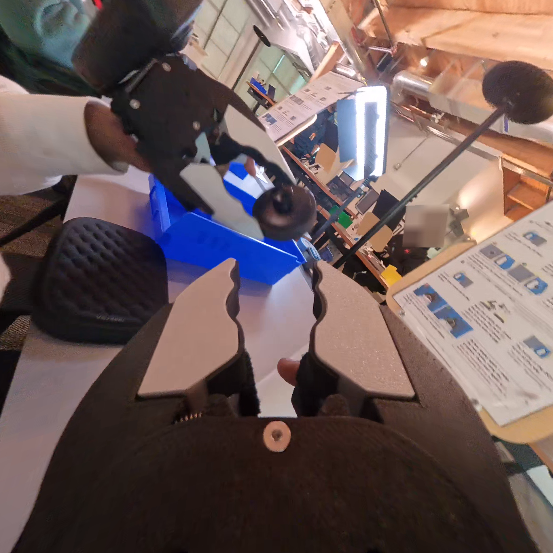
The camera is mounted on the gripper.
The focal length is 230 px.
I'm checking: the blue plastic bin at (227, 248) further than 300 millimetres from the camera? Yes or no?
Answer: yes
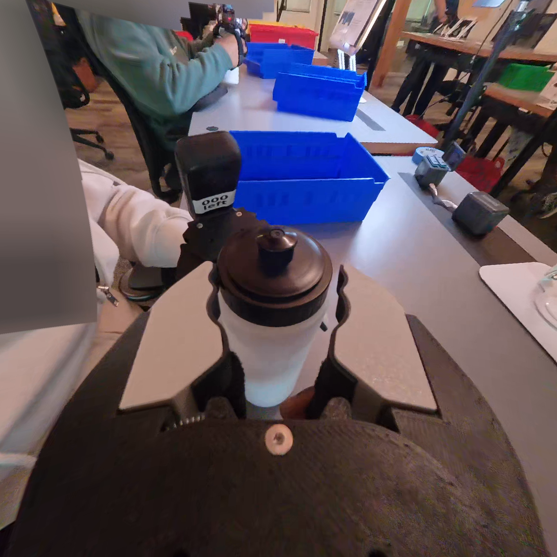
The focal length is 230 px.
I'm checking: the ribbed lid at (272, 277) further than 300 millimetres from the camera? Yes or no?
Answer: no
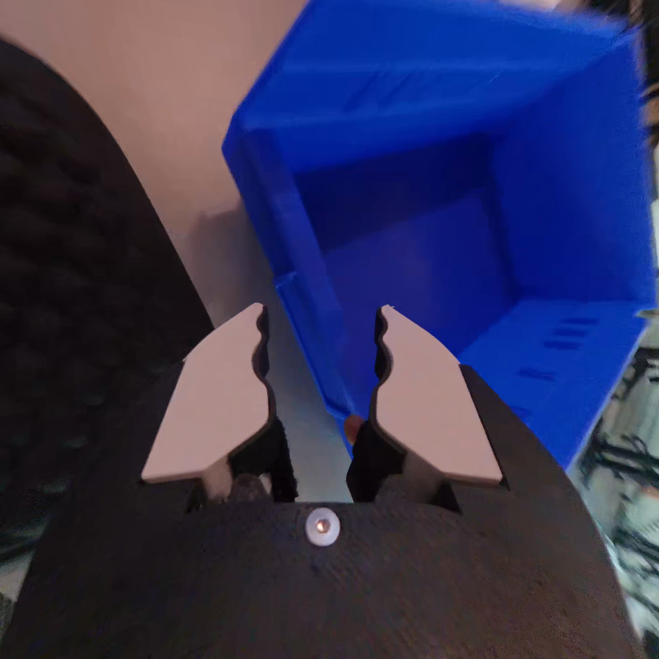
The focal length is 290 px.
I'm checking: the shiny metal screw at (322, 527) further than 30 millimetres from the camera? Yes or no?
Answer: yes
